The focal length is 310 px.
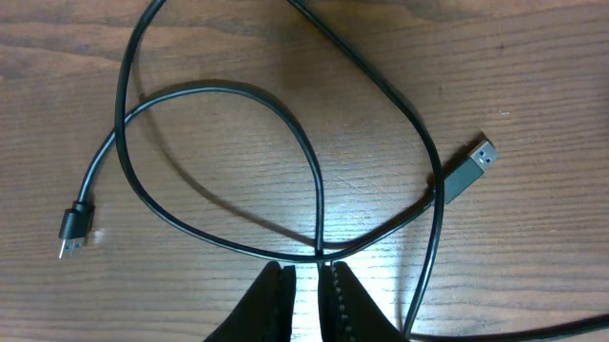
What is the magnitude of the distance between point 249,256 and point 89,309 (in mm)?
120

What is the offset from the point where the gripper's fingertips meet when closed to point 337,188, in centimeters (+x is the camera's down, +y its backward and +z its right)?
(-2.4, -8.9, 1.9)

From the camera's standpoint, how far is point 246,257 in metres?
0.20

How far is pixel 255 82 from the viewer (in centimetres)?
17.6

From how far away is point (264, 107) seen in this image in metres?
0.18

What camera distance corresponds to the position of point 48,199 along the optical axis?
19.7cm

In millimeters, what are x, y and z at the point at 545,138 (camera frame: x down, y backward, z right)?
(-19, -172, 134)

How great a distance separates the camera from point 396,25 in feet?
0.55

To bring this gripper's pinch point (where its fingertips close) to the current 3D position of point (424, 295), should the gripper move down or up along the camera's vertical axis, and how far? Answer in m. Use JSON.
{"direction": "down", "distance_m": 0.044}

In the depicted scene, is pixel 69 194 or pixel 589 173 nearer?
pixel 589 173

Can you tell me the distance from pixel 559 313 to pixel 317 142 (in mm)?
182

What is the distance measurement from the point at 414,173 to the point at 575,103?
94mm

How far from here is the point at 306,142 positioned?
17.9 centimetres

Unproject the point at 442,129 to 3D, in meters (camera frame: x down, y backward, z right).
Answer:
(-0.024, -0.174, 0.077)

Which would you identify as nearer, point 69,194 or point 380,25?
point 380,25

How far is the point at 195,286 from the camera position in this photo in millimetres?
200

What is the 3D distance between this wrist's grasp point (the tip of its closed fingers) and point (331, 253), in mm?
98

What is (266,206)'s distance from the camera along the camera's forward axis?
0.19m

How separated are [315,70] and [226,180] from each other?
0.08m

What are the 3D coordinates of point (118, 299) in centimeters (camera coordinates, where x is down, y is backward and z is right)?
(8.6, -20.6, -12.7)

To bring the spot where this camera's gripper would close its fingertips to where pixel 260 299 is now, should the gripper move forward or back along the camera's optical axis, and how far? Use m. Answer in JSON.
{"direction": "back", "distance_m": 0.026}

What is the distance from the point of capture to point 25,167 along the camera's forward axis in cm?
19.4

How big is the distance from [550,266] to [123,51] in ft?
0.93

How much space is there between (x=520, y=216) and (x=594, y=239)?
45mm
